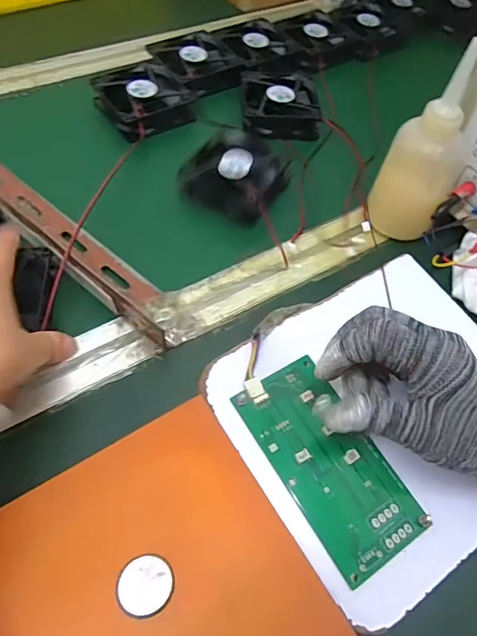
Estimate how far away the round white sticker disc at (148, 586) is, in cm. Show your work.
Edges: (145, 554), (145, 618)
Physical size ~ 3.5 cm
Size in pixels = 618 - 554 = 64 px
Focal length ~ 480 px
Depth = focal length * physical size / size in pixels = 480 * 3.5 / 64 = 26.2 cm
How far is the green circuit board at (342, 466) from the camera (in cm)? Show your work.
Edges: (256, 379), (391, 559)
Physical size ~ 14.5 cm
Size in pixels = sqrt((391 - 256)**2 + (559 - 379)**2) = 225 px
Depth = focal length * physical size / size in pixels = 480 * 14.5 / 225 = 30.9 cm
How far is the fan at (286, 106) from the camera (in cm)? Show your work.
Edges: (241, 106), (320, 106)
Physical size ~ 8.5 cm
Size in pixels = 320 - 241 = 79 px
Depth = focal length * physical size / size in pixels = 480 * 8.5 / 79 = 51.6 cm
